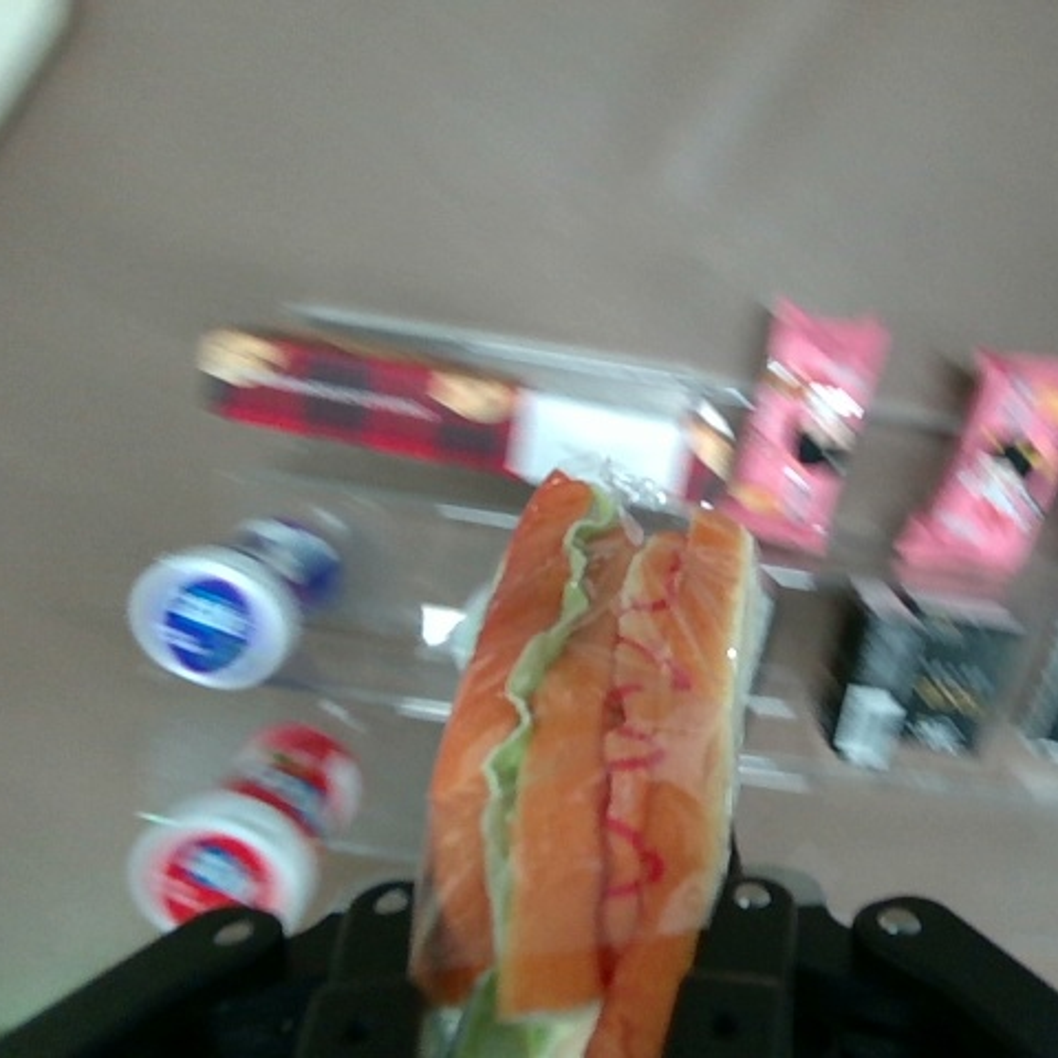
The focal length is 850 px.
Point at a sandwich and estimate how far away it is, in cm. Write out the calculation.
Position in the image: (589, 752)
Edges: (436, 757), (734, 794)
Apparent size = √((734 − 436)² + (794 − 757)²) = 300 px
Actual size ≈ 4.4 cm
Distance = focal length × actual size / apparent size = 850 × 4.4 / 300 = 12.5 cm
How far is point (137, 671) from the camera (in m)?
0.527
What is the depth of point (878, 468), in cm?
50.7
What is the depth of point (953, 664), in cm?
40.9
